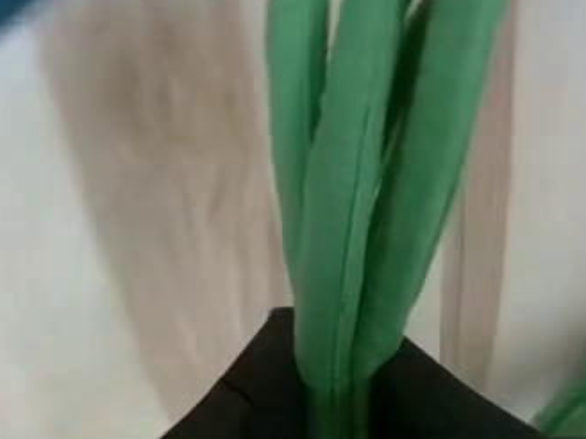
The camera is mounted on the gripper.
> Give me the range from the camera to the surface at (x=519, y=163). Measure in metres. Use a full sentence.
Along the camera's viewing axis, the surface at (x=519, y=163) is 0.151 m out.
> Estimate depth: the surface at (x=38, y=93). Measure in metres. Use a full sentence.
Seen from the camera, the surface at (x=38, y=93) lies at a depth of 0.134 m.
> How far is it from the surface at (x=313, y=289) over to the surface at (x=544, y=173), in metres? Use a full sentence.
From the surface at (x=313, y=289) to the surface at (x=544, y=173) it is 0.096 m.
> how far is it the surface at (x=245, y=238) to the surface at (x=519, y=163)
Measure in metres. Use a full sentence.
The distance from the surface at (x=245, y=238) to the surface at (x=519, y=163) is 0.073 m.
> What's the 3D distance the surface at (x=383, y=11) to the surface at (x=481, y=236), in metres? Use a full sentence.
The Euclidean distance from the surface at (x=383, y=11) to the surface at (x=481, y=236) measures 0.098 m.
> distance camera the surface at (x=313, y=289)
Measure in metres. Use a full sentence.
The surface at (x=313, y=289) appears at a camera distance of 0.082 m.
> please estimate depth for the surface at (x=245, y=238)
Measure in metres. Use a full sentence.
The surface at (x=245, y=238) appears at a camera distance of 0.156 m.
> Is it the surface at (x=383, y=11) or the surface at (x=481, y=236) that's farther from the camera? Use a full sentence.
Between the surface at (x=383, y=11) and the surface at (x=481, y=236), the more distant from the lens is the surface at (x=481, y=236).
